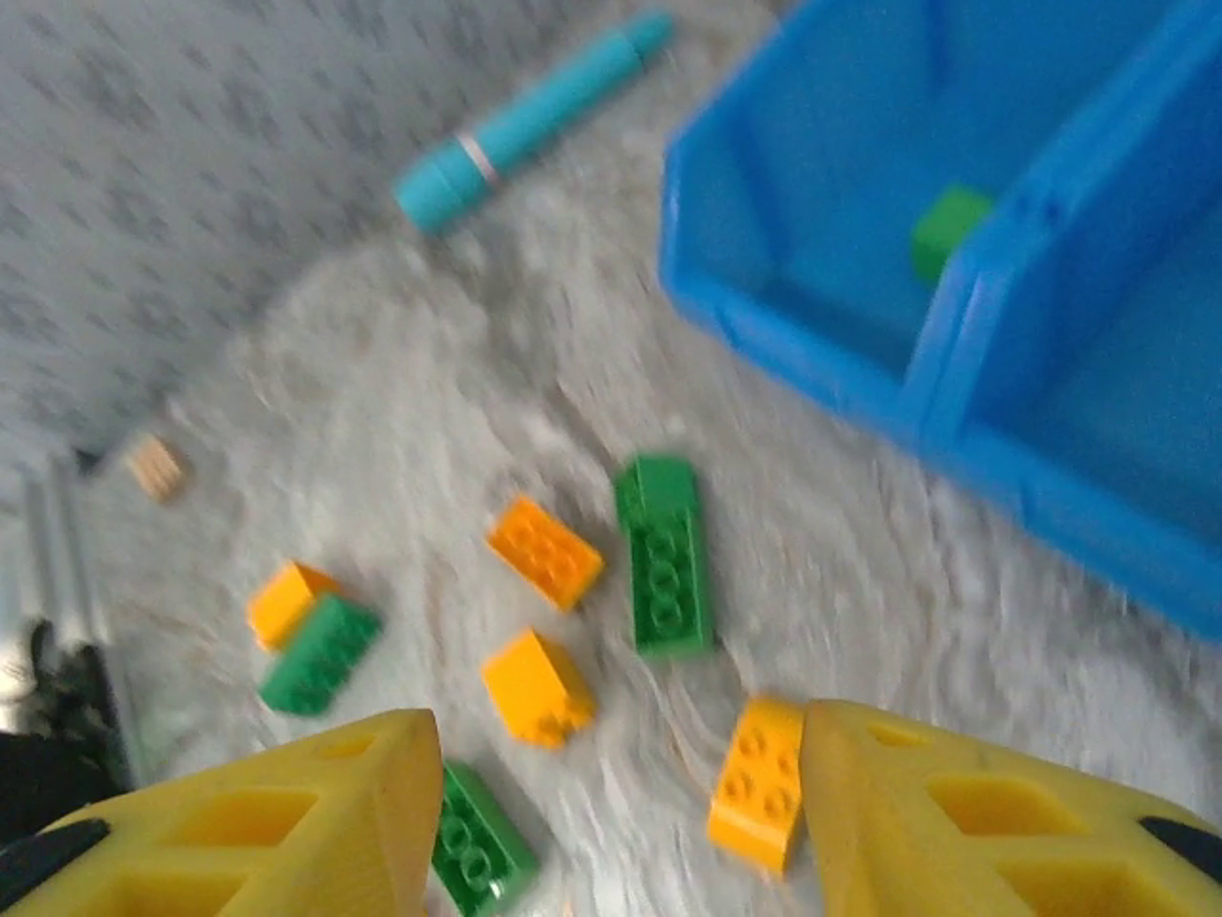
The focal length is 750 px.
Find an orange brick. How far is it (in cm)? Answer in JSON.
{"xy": [287, 600], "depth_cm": 40.9}
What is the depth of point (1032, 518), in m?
0.271
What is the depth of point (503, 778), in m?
0.349
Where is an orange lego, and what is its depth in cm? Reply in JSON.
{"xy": [531, 543], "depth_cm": 37.5}
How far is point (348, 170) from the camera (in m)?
0.631
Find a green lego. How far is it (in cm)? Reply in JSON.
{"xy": [329, 644], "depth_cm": 39.3}
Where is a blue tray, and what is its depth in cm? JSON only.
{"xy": [1054, 377], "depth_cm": 31.5}
